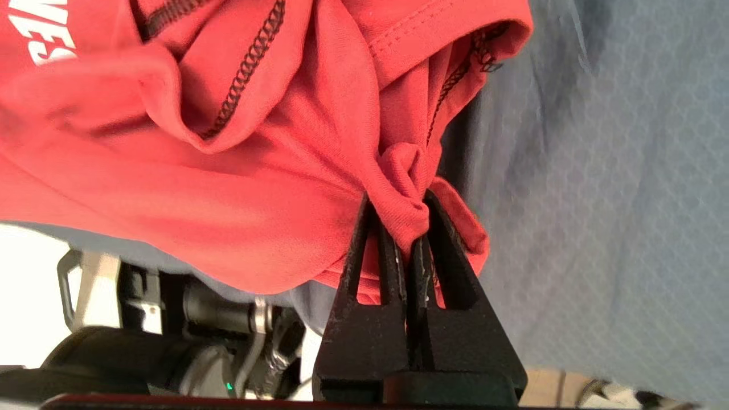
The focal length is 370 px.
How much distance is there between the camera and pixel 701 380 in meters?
0.197

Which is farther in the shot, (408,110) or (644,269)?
(644,269)

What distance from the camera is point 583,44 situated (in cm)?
13.7

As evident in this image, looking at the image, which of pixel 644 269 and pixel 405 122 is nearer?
pixel 405 122

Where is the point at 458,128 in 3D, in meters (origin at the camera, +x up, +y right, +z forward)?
(0.034, 0.040, 0.161)

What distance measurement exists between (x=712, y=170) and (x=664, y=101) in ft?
0.133

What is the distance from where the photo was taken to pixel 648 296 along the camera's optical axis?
177mm

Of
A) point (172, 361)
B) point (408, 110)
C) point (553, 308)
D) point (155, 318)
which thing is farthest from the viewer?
point (155, 318)

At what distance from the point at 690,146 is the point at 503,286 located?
0.321ft

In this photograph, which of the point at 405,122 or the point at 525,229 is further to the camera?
the point at 525,229

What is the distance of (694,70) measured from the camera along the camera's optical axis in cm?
14.1

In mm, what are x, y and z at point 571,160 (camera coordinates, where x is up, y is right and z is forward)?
(18, 84, 149)

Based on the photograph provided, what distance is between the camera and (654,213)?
0.532 feet

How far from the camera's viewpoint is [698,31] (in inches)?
5.33

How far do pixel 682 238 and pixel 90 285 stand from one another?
785mm

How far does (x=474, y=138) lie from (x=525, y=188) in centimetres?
3.1

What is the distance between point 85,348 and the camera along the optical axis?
427 mm

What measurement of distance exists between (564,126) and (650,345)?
0.134 metres

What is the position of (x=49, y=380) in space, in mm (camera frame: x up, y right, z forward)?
(-180, -326, 374)

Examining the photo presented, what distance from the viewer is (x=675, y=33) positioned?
130 mm

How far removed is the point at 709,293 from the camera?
0.173 m

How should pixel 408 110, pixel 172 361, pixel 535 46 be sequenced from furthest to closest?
pixel 172 361, pixel 535 46, pixel 408 110

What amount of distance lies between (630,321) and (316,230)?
6.64 inches
